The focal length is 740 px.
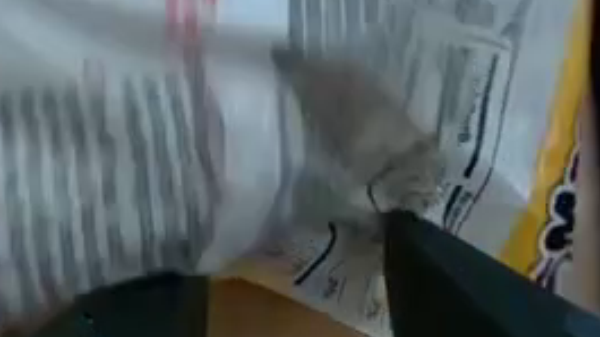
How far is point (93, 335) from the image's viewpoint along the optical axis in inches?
2.64

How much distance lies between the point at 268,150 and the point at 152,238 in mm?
17

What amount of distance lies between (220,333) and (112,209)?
60 millimetres

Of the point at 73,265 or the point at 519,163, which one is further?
the point at 519,163

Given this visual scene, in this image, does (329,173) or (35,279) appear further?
(329,173)

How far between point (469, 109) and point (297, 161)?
3.2 centimetres

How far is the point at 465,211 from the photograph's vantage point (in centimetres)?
11.9

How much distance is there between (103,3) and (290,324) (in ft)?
0.266

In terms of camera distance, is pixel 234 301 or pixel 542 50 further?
pixel 234 301

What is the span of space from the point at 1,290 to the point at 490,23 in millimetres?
81

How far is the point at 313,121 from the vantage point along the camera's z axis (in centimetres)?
9.9

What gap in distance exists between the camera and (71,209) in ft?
0.273

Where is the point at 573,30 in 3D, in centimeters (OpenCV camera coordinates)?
(4.4, -2.3, 12.3)

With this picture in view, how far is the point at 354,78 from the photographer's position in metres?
0.096

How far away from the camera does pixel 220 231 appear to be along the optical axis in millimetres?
89

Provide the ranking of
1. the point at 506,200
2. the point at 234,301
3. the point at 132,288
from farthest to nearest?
the point at 234,301
the point at 506,200
the point at 132,288

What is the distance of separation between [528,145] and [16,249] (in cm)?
7.9

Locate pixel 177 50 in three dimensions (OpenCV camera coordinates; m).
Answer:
(-0.014, -0.014, 0.084)

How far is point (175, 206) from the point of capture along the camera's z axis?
86 mm

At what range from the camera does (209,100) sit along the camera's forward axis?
8.5 cm

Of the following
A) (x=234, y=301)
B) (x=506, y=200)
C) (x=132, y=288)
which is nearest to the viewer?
(x=132, y=288)

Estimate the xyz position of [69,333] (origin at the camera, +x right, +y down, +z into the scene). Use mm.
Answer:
(-21, 15, 67)

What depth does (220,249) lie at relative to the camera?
0.091m
